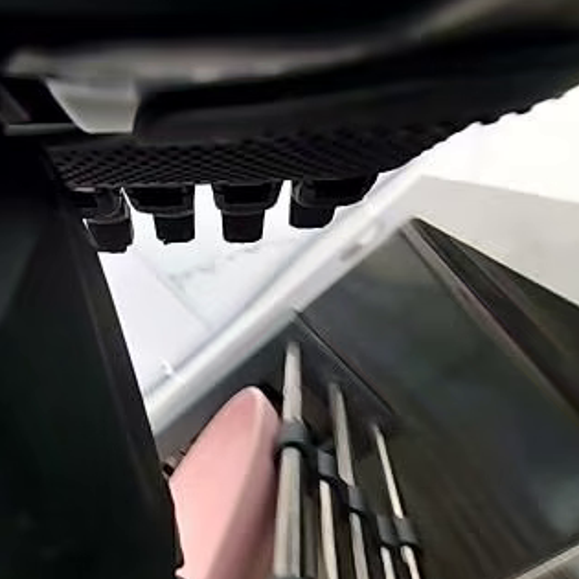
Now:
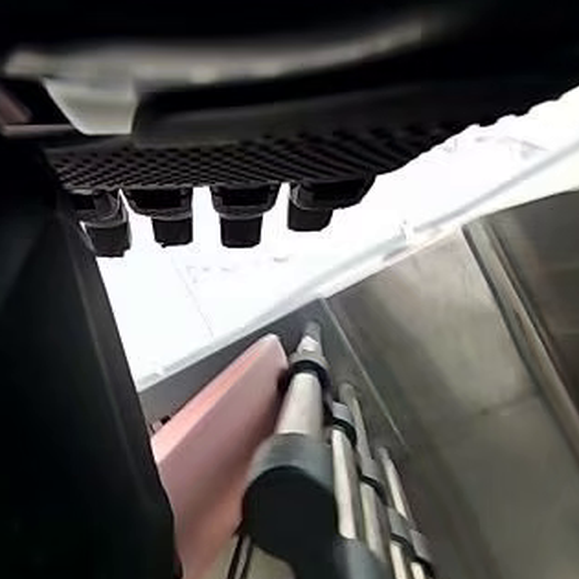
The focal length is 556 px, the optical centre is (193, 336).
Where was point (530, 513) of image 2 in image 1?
[508, 438]
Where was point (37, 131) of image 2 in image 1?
on the gripper
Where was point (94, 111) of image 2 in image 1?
on the gripper
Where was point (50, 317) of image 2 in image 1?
on the gripper
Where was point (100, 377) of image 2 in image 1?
on the gripper
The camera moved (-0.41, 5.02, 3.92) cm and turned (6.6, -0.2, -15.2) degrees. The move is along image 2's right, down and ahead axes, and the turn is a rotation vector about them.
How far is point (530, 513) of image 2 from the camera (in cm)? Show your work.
Match in image 1: (508, 438)
Lens distortion: small
Without the rotation = (508, 438) rotated by (-6.6, 0.2, 15.2) degrees = (474, 589)
Disparity in y = 589 − 513 = 76 px
Pixels from centre = 589 − 336 = 253 px
Depth = (focal length × move down − pixels from centre × move ahead) / disparity = (556 × 5.02 − 253 × 3.92) / 76 = (2791.12 − 991.76) / 76 = 1799.36 / 76 = 23.7 cm
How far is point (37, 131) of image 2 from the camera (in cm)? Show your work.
Match in image 1: it moves with the camera, so can't triangulate
Depth ≈ 6.4 cm
